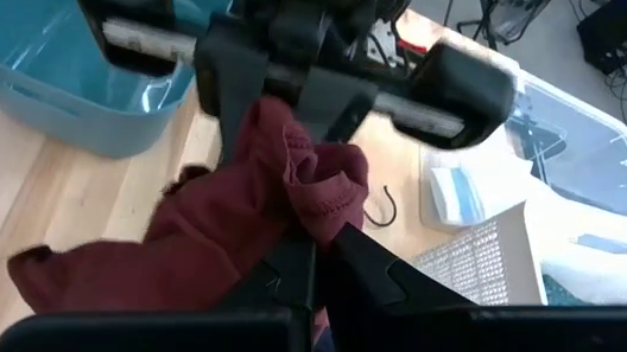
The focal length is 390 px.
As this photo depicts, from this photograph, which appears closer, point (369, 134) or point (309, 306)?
point (309, 306)

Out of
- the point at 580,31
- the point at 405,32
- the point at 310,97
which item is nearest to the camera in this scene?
the point at 310,97

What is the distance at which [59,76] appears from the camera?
371 mm

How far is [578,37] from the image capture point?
2.977 meters

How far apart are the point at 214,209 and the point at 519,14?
2709 millimetres

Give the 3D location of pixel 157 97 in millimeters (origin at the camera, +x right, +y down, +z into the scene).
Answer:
(-171, -86, 409)

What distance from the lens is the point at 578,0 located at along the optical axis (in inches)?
129.27

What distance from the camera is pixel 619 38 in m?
2.766

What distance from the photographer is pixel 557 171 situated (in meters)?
0.631

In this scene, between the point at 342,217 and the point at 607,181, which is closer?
the point at 342,217

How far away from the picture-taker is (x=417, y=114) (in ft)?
0.576

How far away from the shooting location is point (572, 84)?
2.643 m

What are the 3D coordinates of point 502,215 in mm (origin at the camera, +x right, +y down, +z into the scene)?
(130, 27, 275)

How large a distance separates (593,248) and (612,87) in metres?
3.199

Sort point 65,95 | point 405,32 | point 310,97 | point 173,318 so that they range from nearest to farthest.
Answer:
point 173,318
point 310,97
point 65,95
point 405,32

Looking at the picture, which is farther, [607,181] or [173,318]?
[607,181]

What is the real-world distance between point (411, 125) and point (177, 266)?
13.0 centimetres

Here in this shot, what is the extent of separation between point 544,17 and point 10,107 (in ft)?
11.226

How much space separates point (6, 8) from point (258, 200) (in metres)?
0.367

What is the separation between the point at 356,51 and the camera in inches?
6.69

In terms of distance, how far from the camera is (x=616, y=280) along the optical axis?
40.4 centimetres

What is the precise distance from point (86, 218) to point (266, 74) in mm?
267

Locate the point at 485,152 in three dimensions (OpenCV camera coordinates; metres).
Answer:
(0.240, -0.034, 0.556)
